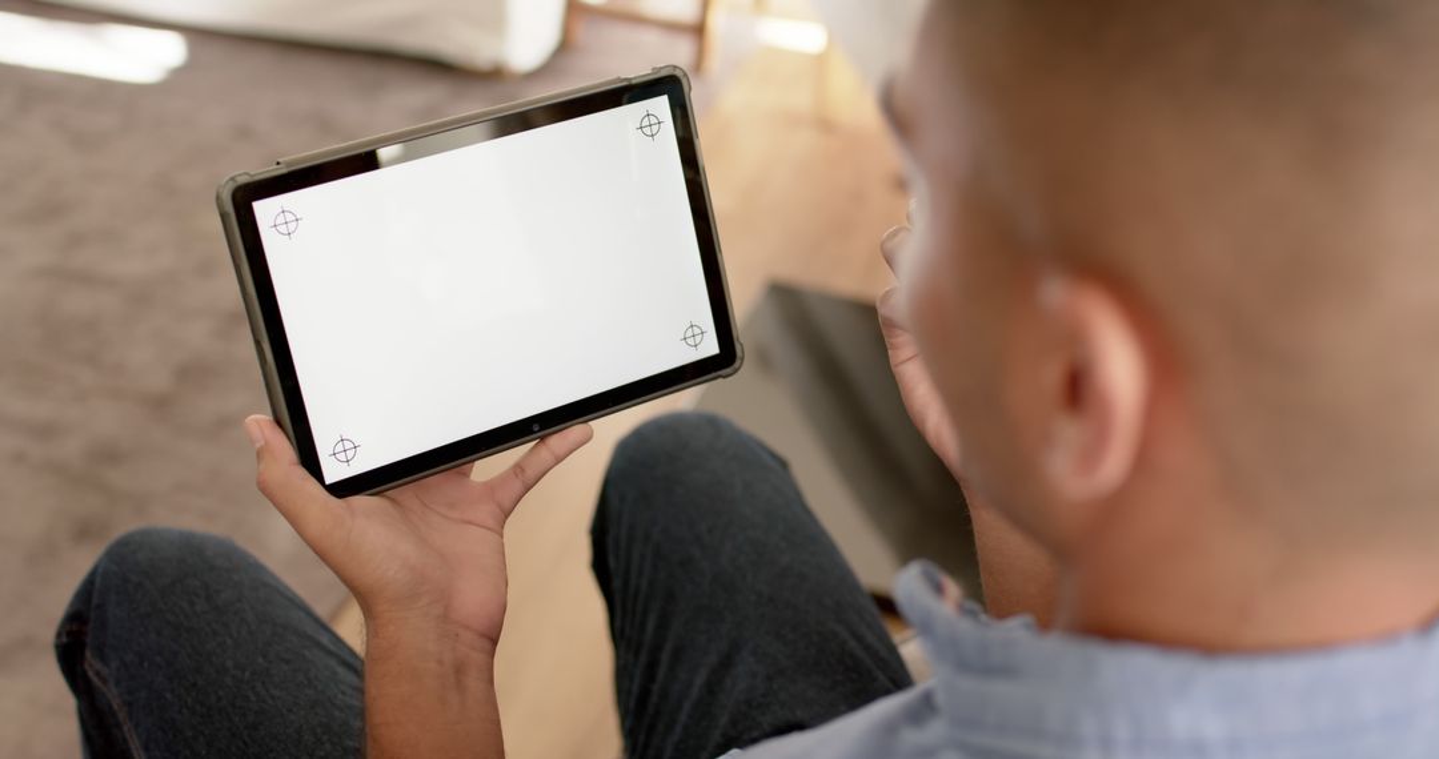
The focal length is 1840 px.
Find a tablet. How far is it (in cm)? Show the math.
Location: (481, 278)
Endpoints: (256, 348), (709, 211)
Span in the image = sqrt((709 - 256)**2 + (348 - 211)**2) = 473 px
Actual span ~ 24.0 cm
Depth = focal length * actual span / span in the image = 1840 * 24.0 / 473 = 93.4 cm
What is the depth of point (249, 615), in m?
0.97
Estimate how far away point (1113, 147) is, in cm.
60.4
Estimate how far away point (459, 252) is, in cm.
93.0
